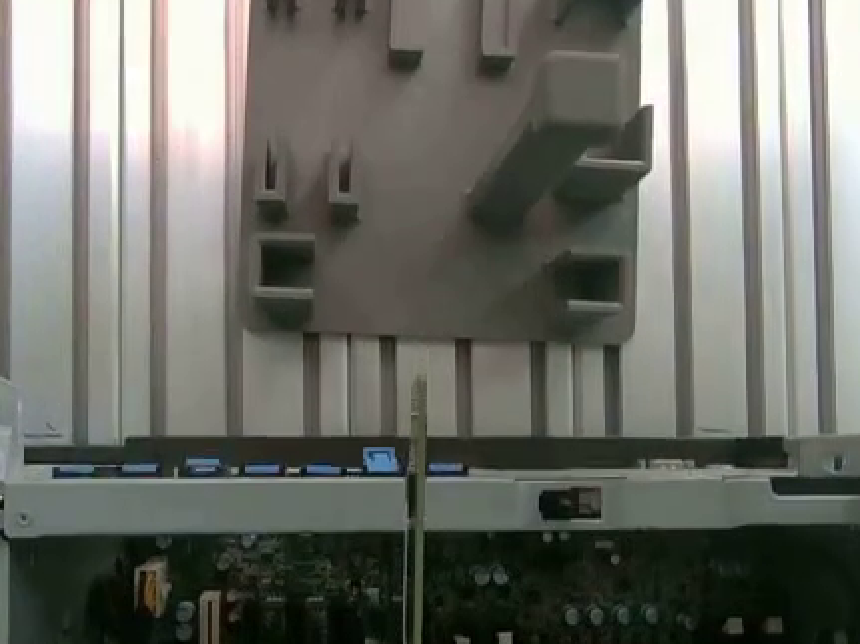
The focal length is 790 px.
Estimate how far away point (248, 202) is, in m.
0.407
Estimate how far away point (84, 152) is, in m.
0.408
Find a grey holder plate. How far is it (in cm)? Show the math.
Location: (428, 200)
Opposite edges: (246, 130), (651, 143)
Span in the image = √((651 - 246)² + (143 - 130)²) = 405 px
Physical span ≈ 20.2 cm
Distance from the camera = focal length × physical span / span in the image = 790 × 20.2 / 405 = 39.4 cm
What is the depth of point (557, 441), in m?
0.400
